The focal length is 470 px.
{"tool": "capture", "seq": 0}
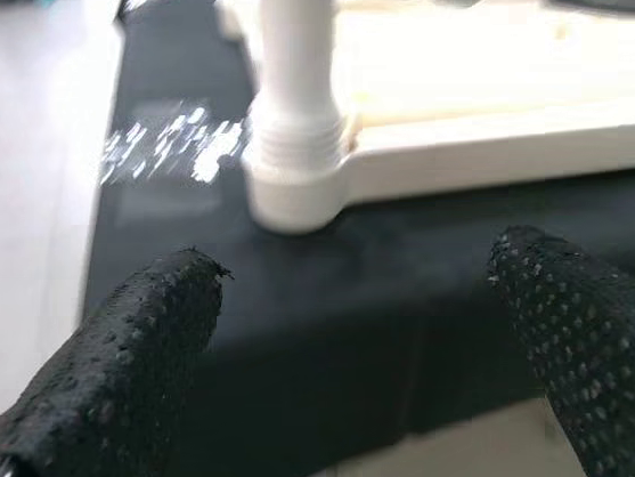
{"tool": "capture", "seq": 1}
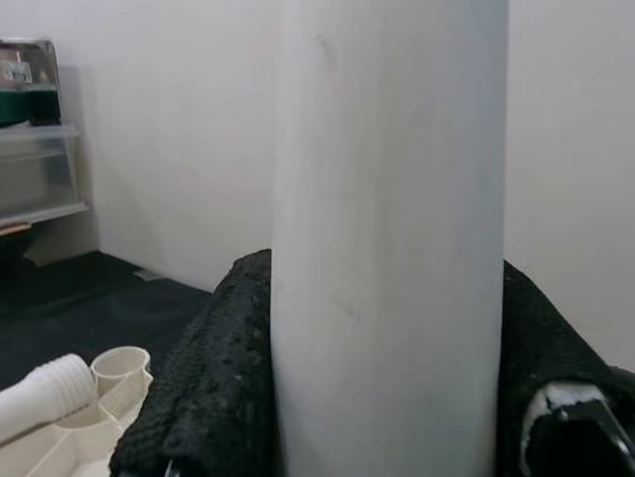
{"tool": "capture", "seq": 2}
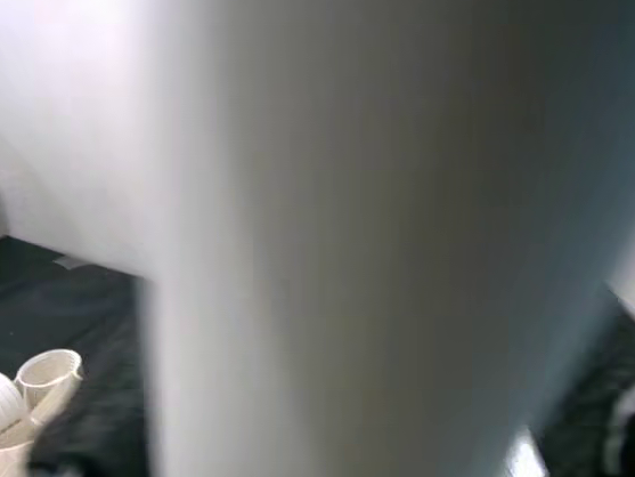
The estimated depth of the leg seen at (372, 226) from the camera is 6.0 cm.
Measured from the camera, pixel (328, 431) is 6.8 cm away.
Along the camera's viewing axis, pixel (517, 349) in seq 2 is 6.9 cm out.
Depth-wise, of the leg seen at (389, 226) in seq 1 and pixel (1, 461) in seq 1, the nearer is the leg seen at (389, 226) in seq 1.
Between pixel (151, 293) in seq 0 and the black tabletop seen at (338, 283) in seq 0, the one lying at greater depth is the black tabletop seen at (338, 283) in seq 0.
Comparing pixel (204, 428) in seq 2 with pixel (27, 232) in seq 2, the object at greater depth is pixel (27, 232) in seq 2.
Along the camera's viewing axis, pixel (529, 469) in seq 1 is 5.6 cm out.
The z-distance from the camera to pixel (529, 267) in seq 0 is 8.4 cm.
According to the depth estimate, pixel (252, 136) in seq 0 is 23.6 cm from the camera.
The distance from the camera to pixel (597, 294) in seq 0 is 7.0 cm.
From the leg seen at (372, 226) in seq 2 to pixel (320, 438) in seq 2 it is 3.2 cm.
